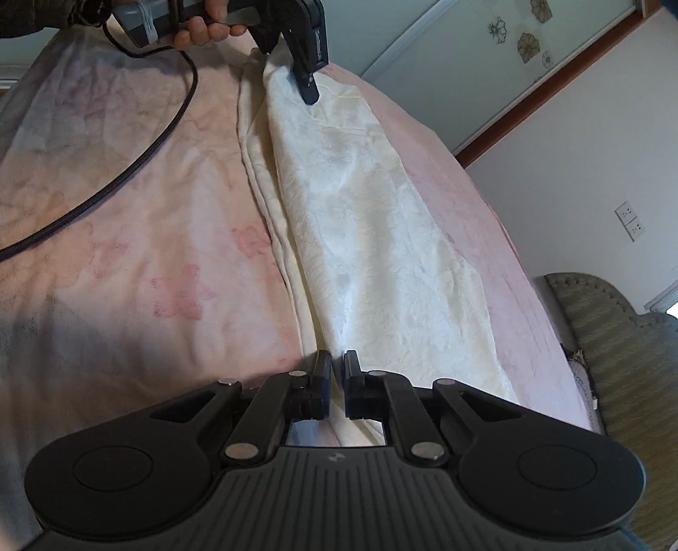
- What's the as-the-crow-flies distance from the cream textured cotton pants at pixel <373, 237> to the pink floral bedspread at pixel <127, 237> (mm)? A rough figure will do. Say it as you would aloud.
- One hundred forty-four millimetres.
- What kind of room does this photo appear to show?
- A bedroom
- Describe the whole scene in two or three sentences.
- A cream-colored garment or cloth lies on a pink floral bed cover, with the black jaws of a gripper at its near end. At the upper left, a hand holds another dark gripper-like device with a black cable, which is at the far end of the fabric. A padded headboard, a white wall with outlets and a pale panel with flower decorations are visible in the background.
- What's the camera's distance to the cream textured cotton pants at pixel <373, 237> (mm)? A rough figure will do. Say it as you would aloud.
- Two hundred three millimetres.
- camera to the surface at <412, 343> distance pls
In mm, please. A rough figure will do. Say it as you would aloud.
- One hundred seventy-four millimetres.
